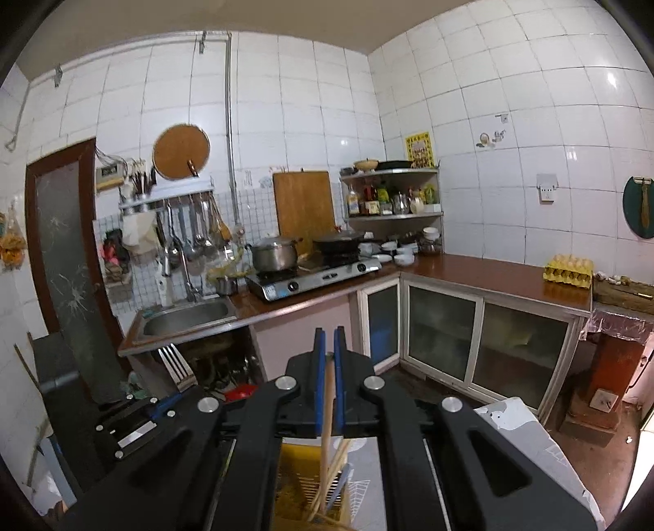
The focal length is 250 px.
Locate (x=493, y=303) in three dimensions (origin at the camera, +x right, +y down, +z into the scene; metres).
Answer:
(0.765, 0.163, 0.975)

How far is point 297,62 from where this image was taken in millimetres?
1501

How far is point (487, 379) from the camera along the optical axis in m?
1.063

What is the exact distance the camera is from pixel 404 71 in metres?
1.580

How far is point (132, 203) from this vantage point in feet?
3.439

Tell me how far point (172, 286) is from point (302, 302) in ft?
2.742

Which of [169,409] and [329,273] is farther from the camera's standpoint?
[329,273]

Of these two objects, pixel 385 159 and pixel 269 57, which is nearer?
pixel 269 57

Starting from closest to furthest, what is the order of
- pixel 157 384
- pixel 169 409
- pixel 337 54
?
pixel 169 409 → pixel 157 384 → pixel 337 54

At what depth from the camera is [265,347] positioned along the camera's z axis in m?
1.124

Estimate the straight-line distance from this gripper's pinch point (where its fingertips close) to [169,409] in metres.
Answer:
0.158

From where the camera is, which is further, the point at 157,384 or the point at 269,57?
the point at 269,57

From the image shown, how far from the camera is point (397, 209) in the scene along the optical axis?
1739 mm

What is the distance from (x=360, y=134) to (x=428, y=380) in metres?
1.967

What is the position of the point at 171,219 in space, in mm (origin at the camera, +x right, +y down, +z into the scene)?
(-887, -275, 1219)

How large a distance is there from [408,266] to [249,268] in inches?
40.22

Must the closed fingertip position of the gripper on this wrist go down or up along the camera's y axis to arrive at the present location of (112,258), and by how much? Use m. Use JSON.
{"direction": "up", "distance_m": 0.093}

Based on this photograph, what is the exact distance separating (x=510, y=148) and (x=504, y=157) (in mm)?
86

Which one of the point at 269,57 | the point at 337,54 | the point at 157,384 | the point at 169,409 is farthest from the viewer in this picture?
the point at 337,54

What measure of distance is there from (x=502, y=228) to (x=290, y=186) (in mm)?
1454

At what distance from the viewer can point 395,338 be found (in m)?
1.566

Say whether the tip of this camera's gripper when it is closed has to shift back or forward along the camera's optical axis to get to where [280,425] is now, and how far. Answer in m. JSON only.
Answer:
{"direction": "back", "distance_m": 0.065}

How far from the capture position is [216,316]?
1.068 meters

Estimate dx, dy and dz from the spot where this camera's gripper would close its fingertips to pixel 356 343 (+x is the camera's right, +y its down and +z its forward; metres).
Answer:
(0.165, 0.406, 1.302)

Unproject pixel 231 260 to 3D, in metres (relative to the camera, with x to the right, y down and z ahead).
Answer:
(-0.597, -0.047, 1.480)

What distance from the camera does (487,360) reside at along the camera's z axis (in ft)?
3.518

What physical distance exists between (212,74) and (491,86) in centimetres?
187.9
